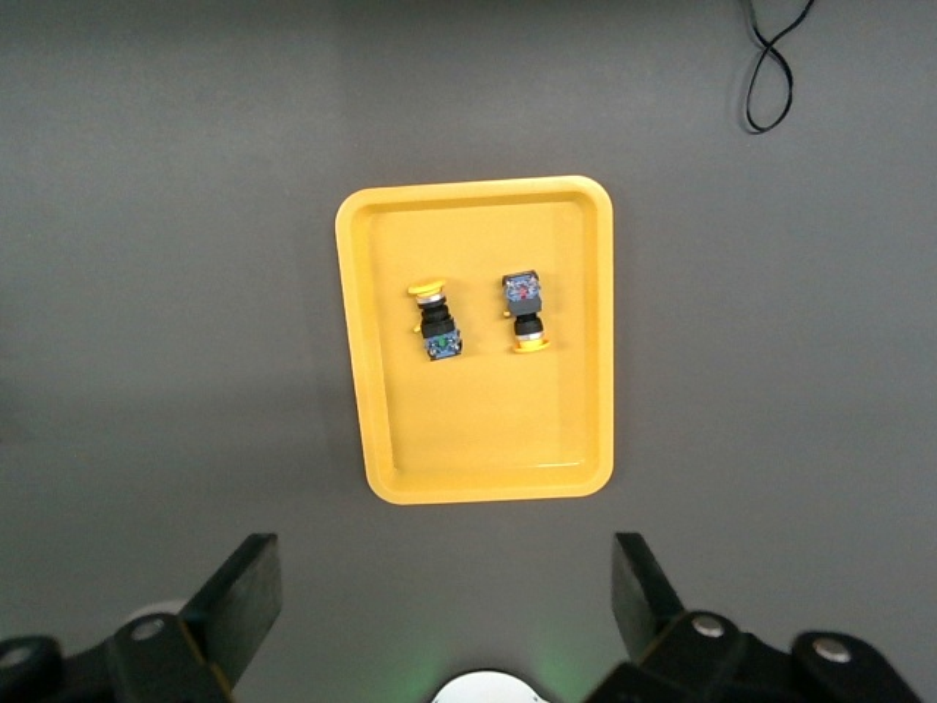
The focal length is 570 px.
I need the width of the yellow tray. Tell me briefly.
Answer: roughly 264mm
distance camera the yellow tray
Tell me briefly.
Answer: Approximately 620mm.
